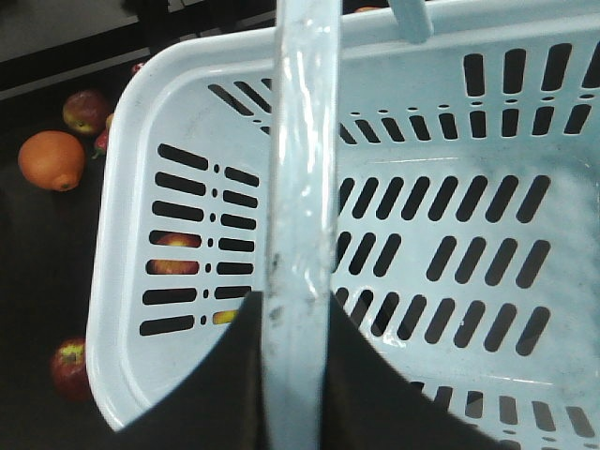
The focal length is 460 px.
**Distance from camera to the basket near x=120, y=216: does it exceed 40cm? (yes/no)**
No.

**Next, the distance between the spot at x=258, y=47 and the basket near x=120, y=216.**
11.4cm.

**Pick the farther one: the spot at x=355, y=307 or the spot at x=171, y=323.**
The spot at x=355, y=307.

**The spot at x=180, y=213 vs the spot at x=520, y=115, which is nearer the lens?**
The spot at x=520, y=115.

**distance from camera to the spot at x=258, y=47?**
23.3cm.

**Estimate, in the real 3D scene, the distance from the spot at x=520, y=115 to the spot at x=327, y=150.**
20.8cm.

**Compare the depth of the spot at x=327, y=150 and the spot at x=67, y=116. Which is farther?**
The spot at x=67, y=116.

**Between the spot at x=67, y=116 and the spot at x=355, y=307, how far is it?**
65.2cm.

